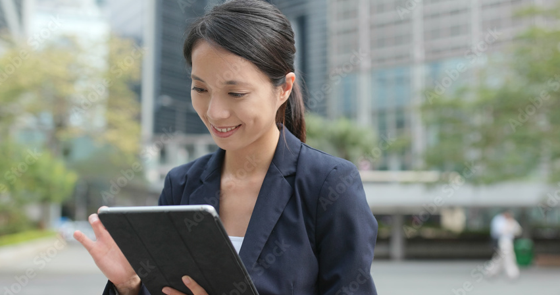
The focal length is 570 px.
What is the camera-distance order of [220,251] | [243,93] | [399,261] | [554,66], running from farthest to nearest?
1. [399,261]
2. [554,66]
3. [243,93]
4. [220,251]

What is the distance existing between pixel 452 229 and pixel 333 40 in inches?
746

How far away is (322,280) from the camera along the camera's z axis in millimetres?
1443

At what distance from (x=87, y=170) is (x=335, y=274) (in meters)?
38.5

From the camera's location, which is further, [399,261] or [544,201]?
[399,261]

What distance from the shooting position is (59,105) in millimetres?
27094

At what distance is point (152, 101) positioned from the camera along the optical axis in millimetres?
44820

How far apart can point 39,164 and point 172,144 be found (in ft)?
48.4

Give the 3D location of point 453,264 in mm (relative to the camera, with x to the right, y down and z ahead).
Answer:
(6166, 4161, 20173)

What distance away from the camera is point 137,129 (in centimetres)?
2772

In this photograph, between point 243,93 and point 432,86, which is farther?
point 432,86

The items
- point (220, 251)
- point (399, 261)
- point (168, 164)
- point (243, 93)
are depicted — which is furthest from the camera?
point (168, 164)

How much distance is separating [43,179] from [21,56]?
7268mm

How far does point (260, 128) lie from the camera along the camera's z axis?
4.85ft

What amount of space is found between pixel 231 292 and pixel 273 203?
1.00ft

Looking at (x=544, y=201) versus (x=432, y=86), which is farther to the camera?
(x=432, y=86)

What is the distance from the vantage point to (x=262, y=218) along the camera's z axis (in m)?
1.50

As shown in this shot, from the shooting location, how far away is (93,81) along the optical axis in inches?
1072

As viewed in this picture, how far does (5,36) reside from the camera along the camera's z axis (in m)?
25.4

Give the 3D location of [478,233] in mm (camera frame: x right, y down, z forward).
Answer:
(8258, 3580, 23597)

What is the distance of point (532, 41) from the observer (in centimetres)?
1801

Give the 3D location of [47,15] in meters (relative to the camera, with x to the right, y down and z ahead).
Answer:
(-25.39, -14.42, 62.01)

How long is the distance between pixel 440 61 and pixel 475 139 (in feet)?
56.0
